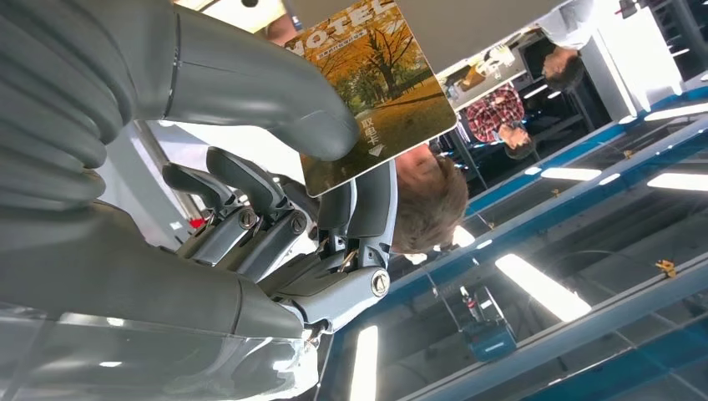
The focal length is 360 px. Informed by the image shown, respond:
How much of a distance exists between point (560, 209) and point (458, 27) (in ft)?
12.533

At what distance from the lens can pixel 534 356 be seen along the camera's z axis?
2243mm

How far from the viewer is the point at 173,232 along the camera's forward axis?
4.469 ft

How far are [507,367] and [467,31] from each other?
2.455 m

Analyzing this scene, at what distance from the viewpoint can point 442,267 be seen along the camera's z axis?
149.00 inches

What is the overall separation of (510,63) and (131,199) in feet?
8.439

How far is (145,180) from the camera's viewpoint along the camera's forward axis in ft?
4.741

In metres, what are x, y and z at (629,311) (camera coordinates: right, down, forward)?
(1.610, 0.619, 2.067)

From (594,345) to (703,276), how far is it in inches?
26.82

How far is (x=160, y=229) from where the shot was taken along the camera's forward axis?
4.369ft

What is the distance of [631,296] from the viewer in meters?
2.071

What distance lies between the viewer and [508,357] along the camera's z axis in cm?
229.8

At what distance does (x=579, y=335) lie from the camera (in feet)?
7.084

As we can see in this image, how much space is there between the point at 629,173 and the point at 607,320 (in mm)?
2153

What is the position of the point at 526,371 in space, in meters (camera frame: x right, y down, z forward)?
(1.105, 1.062, 2.272)

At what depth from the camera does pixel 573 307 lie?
7.550ft

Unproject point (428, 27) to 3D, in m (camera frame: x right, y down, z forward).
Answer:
(0.079, -0.184, 0.373)
